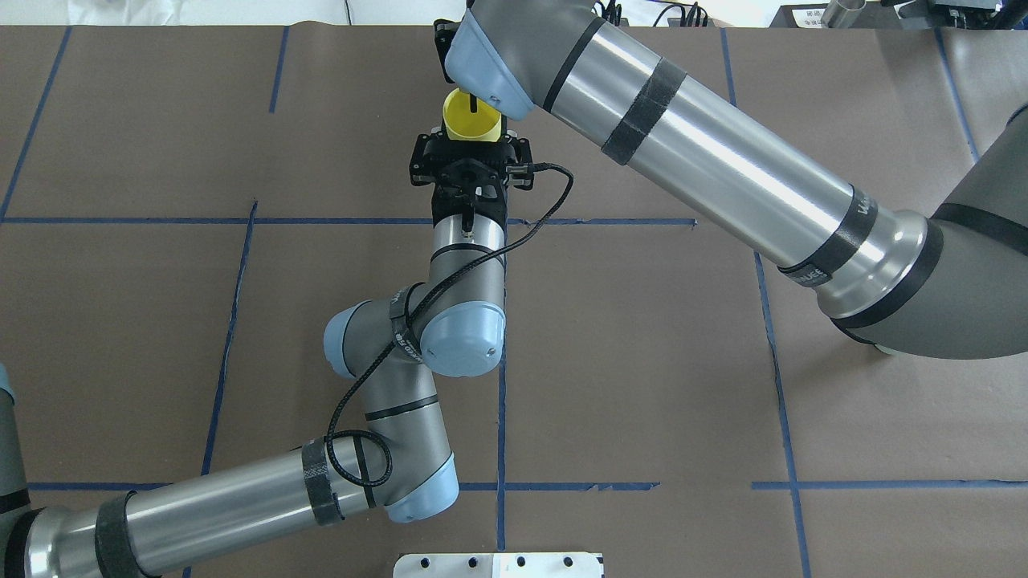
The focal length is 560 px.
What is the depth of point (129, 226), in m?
0.890
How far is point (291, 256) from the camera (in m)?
0.870
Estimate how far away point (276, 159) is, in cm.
93.3
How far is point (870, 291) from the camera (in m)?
0.392
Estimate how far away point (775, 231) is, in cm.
39.7
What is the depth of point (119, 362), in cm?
81.0
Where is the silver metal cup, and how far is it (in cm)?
(838, 14), 107.6 cm
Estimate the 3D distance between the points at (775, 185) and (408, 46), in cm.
82.6
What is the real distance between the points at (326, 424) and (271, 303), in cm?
20.5
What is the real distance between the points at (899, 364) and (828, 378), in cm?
10.9
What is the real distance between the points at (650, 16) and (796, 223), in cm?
95.5
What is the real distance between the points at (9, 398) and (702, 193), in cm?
62.4
